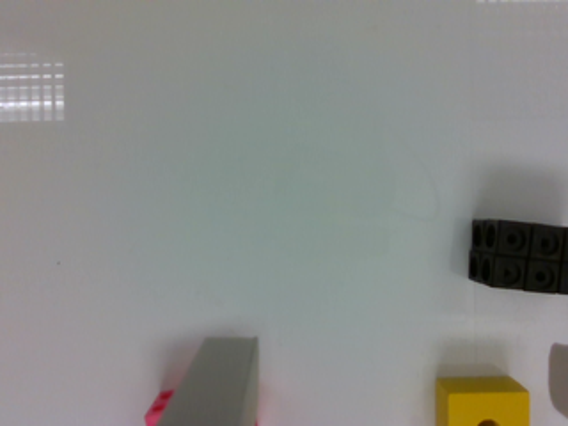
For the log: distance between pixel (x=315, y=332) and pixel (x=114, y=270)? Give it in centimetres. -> Approximately 13.6 cm
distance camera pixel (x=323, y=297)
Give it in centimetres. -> Approximately 35.4 cm
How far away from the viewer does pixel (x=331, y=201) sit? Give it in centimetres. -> Approximately 35.3 cm
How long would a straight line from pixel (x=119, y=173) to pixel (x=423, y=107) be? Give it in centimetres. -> Approximately 20.0 cm
